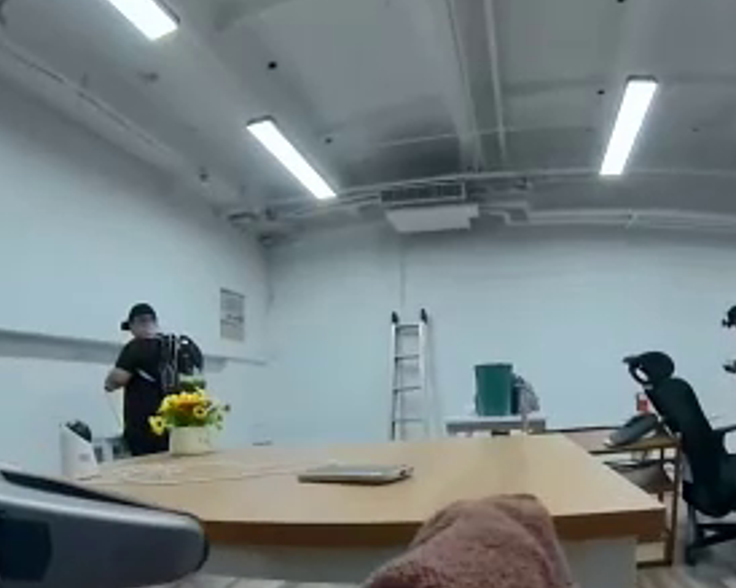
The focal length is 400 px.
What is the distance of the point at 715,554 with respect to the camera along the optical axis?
45.60 inches

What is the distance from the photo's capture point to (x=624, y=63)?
296.1 centimetres

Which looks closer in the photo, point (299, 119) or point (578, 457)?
point (578, 457)

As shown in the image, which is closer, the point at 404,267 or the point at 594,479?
the point at 594,479

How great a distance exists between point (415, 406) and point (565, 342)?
179.6 cm

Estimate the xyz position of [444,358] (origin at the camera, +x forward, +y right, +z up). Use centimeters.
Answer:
(438.1, 81.5, -68.7)

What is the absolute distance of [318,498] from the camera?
43.8 cm

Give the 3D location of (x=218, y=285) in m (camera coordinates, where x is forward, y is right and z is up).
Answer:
(4.726, -1.638, 0.127)

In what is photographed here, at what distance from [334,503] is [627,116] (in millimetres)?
3111

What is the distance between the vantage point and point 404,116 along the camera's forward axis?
3865mm

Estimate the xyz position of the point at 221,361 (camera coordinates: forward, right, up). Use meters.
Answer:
(4.603, -1.627, -0.676)

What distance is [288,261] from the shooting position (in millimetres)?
5492

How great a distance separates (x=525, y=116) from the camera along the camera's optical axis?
383.1 centimetres

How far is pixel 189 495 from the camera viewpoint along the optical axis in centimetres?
50.4

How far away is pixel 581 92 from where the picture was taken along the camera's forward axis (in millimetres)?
3388

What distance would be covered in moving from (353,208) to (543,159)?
2.145 meters

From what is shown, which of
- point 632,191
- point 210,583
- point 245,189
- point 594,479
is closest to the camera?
point 594,479

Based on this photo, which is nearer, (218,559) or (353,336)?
(218,559)

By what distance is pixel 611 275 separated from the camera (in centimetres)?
397.9

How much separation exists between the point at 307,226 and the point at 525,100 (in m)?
2.966

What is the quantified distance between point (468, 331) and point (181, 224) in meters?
3.157

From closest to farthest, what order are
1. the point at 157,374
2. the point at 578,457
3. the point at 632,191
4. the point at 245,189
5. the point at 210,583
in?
the point at 578,457
the point at 210,583
the point at 157,374
the point at 632,191
the point at 245,189

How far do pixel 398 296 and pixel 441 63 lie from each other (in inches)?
98.73
